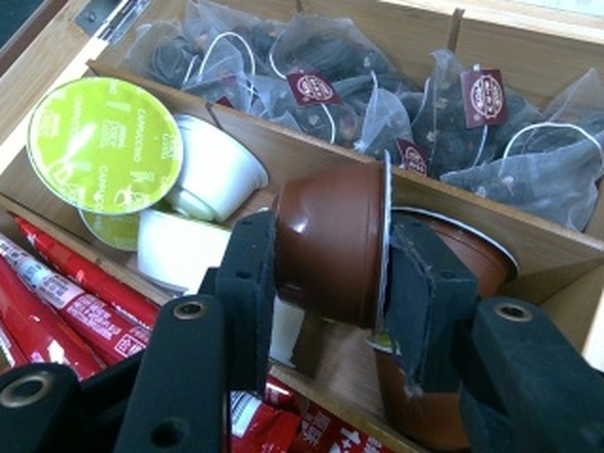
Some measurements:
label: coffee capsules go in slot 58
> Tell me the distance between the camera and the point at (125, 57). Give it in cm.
Approximately 19.0 cm
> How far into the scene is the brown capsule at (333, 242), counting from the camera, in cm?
Approximately 9.8 cm
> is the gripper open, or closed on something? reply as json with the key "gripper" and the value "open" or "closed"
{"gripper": "closed"}
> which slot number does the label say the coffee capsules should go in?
the label says they go in slot 58.
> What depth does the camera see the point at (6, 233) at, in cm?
Approximately 17.3 cm
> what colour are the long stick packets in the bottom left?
mostly red
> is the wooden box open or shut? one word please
open
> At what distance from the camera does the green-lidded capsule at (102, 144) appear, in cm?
Approximately 14.7 cm
